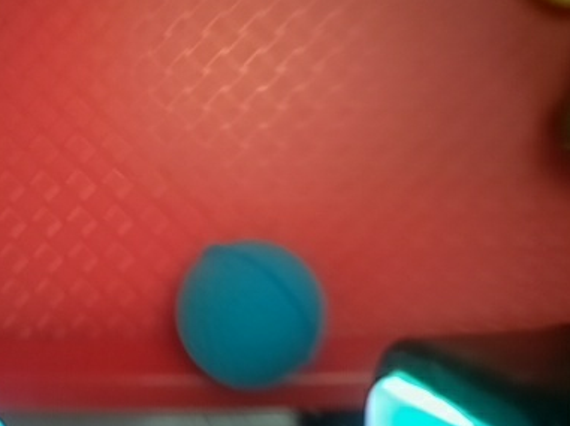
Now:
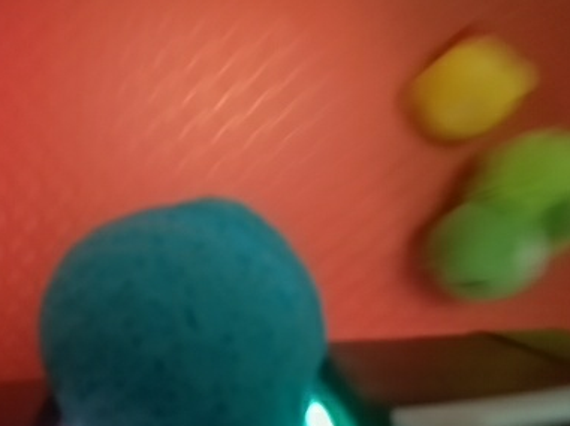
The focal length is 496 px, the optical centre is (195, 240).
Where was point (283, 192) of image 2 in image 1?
[398, 87]
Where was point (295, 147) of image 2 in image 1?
[404, 36]
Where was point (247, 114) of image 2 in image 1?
[347, 6]
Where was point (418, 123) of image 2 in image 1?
out of view
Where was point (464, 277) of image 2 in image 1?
out of view
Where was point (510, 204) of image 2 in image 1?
out of view
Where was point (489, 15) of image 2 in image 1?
out of view
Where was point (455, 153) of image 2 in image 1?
out of view
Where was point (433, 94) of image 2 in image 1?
out of view
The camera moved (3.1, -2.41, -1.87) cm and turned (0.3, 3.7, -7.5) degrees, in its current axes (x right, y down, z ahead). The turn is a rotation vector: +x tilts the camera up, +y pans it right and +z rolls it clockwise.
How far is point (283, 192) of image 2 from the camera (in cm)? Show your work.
In image 1: (398, 87)
Lens distortion: small
With the camera's turn undone = (398, 87) rotated by (-0.3, -3.7, 7.5) degrees = (379, 119)
Shift in x = 379 - 283 = 96 px
Pixels from centre = 379 - 195 = 184 px
Depth = (focal length · move right - pixels from centre · move ahead) / shift = (496 · 3.1 - 184 · (-1.87)) / 96 = (1537.6 - (-344.08)) / 96 = 1881.68 / 96 = 19.6 cm
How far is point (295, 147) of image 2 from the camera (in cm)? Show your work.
In image 1: (404, 36)
Lens distortion: too large to triangulate
Depth by eye ≈ 18.8 cm
